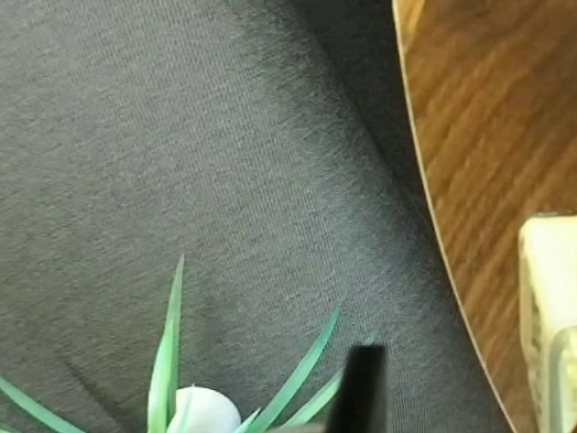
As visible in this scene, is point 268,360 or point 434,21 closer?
point 434,21

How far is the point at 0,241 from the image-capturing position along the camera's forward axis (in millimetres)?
976

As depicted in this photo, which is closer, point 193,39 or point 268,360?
point 193,39

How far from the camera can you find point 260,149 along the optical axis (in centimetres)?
90.0

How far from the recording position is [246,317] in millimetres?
956

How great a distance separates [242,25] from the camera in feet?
2.92

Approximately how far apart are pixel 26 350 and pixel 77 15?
39.3cm

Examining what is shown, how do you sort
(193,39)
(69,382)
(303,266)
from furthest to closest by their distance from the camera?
(69,382), (303,266), (193,39)

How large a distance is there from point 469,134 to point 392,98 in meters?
1.05

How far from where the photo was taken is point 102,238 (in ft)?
3.13

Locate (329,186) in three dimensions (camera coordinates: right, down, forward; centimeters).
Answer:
(4.7, -3.3, 91.3)

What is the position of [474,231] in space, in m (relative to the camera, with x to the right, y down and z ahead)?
(0.053, 0.004, 0.227)

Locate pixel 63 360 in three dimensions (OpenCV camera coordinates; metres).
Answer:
(-0.259, 0.172, 1.014)

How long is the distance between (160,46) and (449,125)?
0.70m

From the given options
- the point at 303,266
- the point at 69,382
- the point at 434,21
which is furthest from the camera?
the point at 69,382

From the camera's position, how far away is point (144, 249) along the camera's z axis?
950 millimetres

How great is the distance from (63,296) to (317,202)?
1.029ft

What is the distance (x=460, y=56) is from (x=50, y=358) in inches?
35.04

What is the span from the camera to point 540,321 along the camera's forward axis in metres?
0.17

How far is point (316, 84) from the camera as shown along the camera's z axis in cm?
94.3

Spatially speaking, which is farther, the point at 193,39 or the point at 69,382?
the point at 69,382

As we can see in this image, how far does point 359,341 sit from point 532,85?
0.76 metres

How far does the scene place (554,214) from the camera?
0.22 metres
